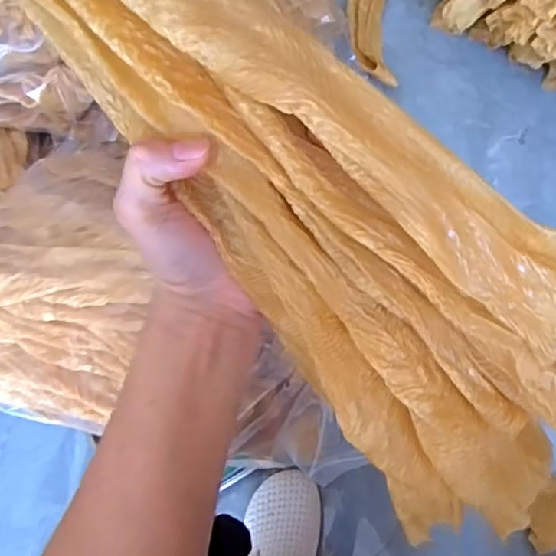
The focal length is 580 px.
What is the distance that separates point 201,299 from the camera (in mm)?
294

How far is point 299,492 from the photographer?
0.725 metres

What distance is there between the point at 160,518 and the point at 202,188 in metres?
0.151

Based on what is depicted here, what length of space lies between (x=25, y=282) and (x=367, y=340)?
1.512 ft

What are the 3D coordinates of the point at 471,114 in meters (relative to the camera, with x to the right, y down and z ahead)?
(0.357, -0.295, 0.991)

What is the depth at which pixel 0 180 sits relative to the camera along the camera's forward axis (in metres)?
0.959

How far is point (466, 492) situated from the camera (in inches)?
10.46

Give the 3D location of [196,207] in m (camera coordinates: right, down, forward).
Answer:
(-0.035, -0.034, 0.288)

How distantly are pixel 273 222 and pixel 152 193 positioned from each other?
0.056 m

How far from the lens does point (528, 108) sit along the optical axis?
3.187ft

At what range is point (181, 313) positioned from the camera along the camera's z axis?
29.7cm

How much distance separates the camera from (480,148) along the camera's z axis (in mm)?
950

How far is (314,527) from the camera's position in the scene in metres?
0.717

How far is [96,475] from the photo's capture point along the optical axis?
0.916ft

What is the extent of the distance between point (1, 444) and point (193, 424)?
2.281ft

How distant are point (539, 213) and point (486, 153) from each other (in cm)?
13.9

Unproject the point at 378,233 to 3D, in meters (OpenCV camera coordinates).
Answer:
(0.046, -0.019, 0.242)
